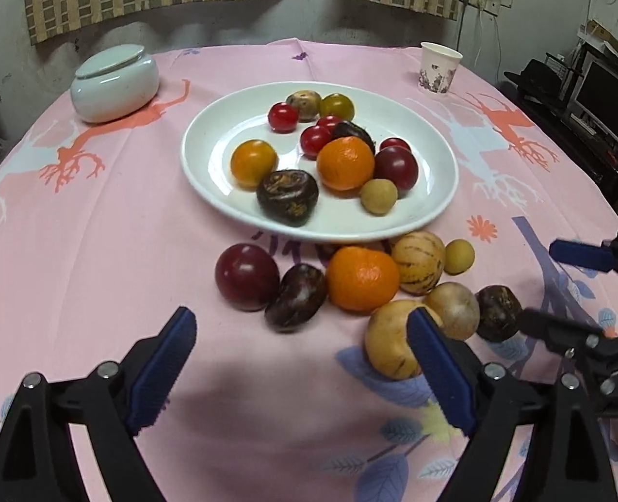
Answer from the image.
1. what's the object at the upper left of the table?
A pale lidded ceramic jar
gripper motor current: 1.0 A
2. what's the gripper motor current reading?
1.0 A
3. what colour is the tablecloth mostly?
Pink
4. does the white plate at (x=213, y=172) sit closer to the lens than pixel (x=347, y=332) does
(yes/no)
No
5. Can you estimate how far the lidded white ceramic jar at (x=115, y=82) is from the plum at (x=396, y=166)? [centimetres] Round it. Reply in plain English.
Just about 35 centimeters.
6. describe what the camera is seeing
A gripper is over a patterned cloth with assorted fruit on it, some on a white plate, with a lidded jar and a small cup further back.
